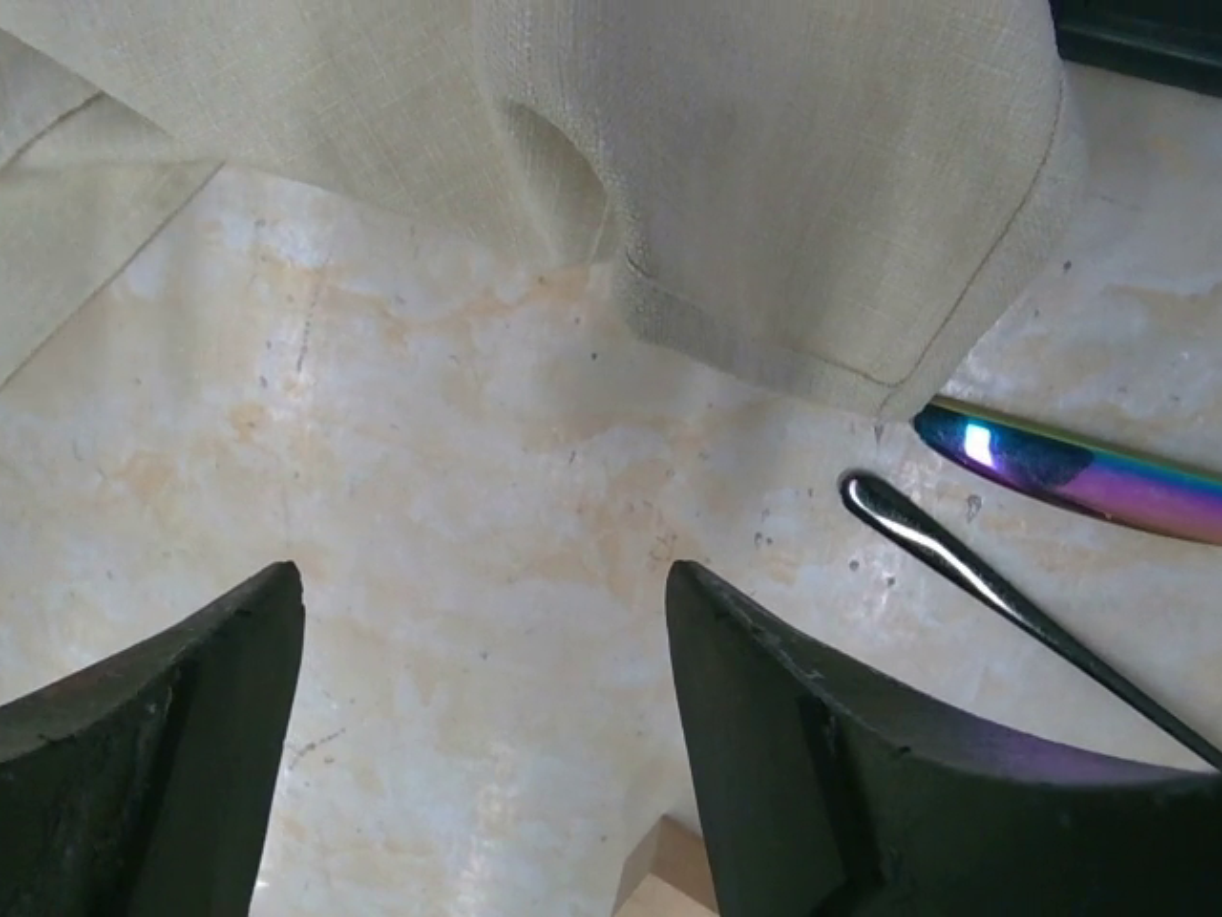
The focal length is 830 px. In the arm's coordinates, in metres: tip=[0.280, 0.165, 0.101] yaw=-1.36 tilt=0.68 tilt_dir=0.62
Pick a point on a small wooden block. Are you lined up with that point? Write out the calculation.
Small wooden block: at (665, 883)
Where the gripper would land if it went straight down: (587, 463)
Offset right in the image ≈ 0.030 m
Offset up in the image ≈ -0.116 m
Image right, in the arm's axes = (cos(yaw), sin(yaw)) = (cos(-1.36), sin(-1.36)) = (0.209, -0.978)
Image up, in the arm's axes = (-sin(yaw), cos(yaw)) = (0.978, 0.209)
Move = offset right × image right + offset up × image up = 0.030 × (0.209, -0.978) + (-0.116) × (0.978, 0.209) = (-0.107, -0.054) m
Goal = tip + move = (0.280, 0.165) + (-0.107, -0.054) = (0.173, 0.111) m
Length of the move = √((-0.107)² + (-0.054)²) = 0.120 m
Lined up (within 0.02 m)? 0.120 ≥ 0.02, so no
